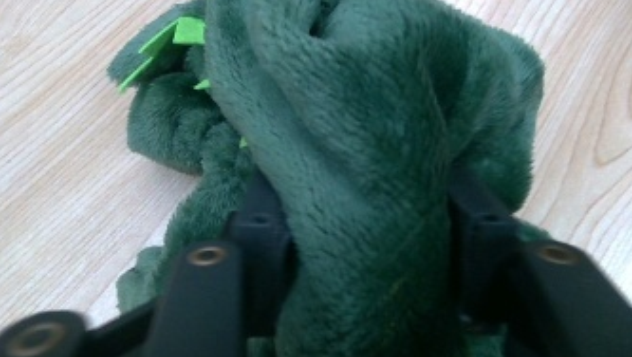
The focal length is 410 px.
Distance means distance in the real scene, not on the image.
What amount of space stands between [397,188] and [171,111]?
0.267ft

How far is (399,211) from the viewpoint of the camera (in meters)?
0.077

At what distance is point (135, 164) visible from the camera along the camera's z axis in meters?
0.167

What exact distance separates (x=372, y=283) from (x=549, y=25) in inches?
6.49

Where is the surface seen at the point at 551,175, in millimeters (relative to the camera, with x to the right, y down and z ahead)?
(96, -1, 168)

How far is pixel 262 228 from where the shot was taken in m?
0.078

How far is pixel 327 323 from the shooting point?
7.7 cm

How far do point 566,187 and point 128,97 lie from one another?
18.5cm

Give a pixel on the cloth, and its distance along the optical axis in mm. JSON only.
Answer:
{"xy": [359, 156], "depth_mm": 75}

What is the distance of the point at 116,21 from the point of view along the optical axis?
0.178 meters

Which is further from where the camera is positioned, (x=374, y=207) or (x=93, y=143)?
(x=93, y=143)

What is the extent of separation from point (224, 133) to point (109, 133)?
0.276 ft

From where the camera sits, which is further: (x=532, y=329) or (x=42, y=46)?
(x=42, y=46)

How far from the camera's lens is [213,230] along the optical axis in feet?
0.319

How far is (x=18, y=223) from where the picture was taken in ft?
0.532

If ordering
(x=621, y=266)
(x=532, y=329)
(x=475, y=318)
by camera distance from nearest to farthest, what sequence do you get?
1. (x=532, y=329)
2. (x=475, y=318)
3. (x=621, y=266)

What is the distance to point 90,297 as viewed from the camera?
0.157 meters

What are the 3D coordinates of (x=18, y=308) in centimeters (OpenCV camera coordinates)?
(-11.4, 5.0, 15.6)
